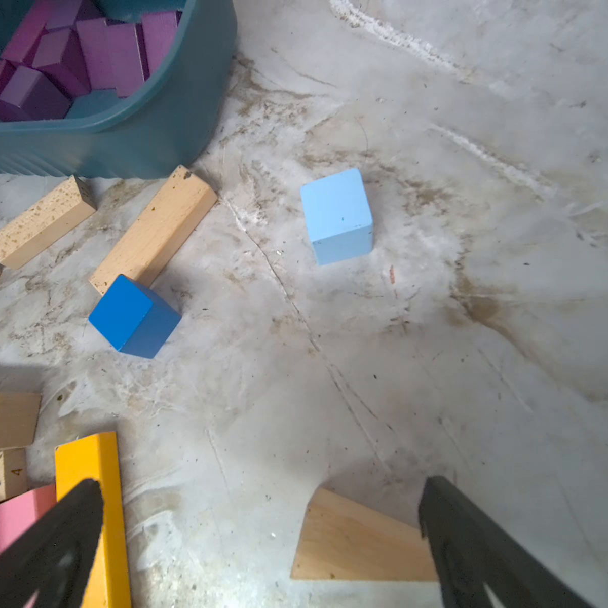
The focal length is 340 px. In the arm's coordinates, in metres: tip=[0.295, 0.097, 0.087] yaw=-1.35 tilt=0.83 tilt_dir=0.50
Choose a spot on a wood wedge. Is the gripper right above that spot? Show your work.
Wood wedge: pixel (352, 542)
Where the gripper would land: (310, 468)
Error right in the image ≈ 0.019 m
Error up in the image ≈ -0.020 m
Image right, in the arm's axes = (cos(yaw), sin(yaw)) = (cos(-1.35), sin(-1.35)) = (0.219, -0.976)
Image up, in the arm's axes = (-sin(yaw), cos(yaw)) = (0.976, 0.219)
Move = error right × image right + error up × image up = 0.019 × (0.219, -0.976) + (-0.020) × (0.976, 0.219) = (-0.015, -0.023) m
New position = tip + move = (0.295, 0.097) + (-0.015, -0.023) = (0.280, 0.074) m
Distance to move = √((-0.015)² + (-0.023)²) = 0.027 m
Lined up (within 0.02 m)? 0.027 ≥ 0.02, so no
